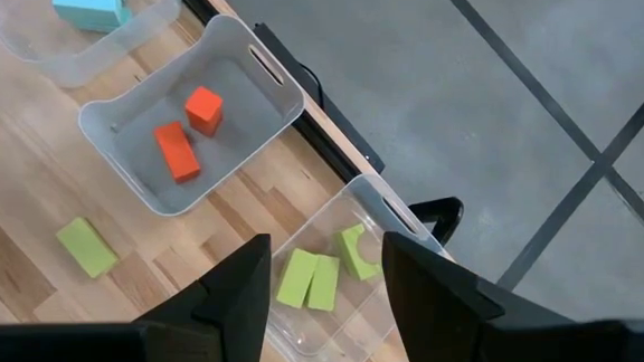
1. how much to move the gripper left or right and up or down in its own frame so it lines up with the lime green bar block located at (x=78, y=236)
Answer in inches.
9.7 inches to the left, then 5.2 inches down
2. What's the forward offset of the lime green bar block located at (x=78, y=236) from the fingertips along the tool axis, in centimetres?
24.5 centimetres
